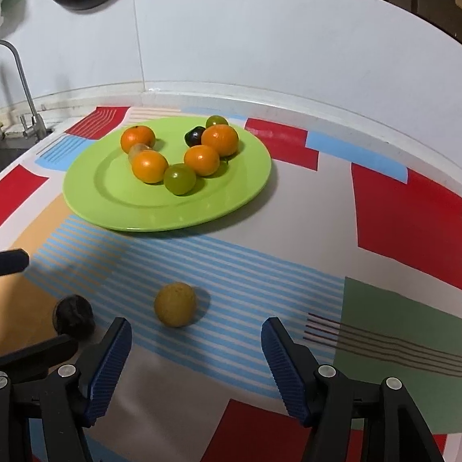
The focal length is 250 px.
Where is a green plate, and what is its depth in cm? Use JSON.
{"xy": [233, 202], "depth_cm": 19.5}
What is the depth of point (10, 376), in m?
0.078
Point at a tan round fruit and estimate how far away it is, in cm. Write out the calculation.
Pixel: (174, 304)
Endpoints: (153, 305), (198, 305)
Size in the image = 198 - 153 = 45 px
True size ≈ 2.6 cm
Distance from the camera = focal length * true size / size in the image = 250 * 2.6 / 45 = 14.4 cm
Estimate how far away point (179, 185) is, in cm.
21.0
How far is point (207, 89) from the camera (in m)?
0.317
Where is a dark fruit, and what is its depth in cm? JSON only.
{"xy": [73, 313], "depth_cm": 13.3}
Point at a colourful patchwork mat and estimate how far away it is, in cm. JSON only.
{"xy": [395, 218], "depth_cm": 20.4}
